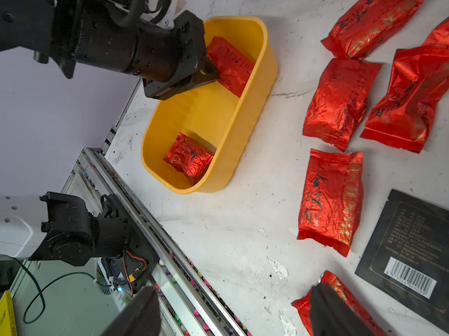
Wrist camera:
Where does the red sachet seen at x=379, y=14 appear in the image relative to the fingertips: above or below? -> above
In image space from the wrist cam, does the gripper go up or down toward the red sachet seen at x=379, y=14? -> up
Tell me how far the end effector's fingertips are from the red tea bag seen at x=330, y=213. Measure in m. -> 0.179
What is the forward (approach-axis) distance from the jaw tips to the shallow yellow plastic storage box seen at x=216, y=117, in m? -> 0.322
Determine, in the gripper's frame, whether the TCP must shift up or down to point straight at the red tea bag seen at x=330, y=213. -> down
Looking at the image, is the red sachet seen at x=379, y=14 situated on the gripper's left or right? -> right
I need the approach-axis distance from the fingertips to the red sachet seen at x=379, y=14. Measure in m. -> 0.246
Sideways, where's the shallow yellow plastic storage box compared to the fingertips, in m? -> left: 0.029
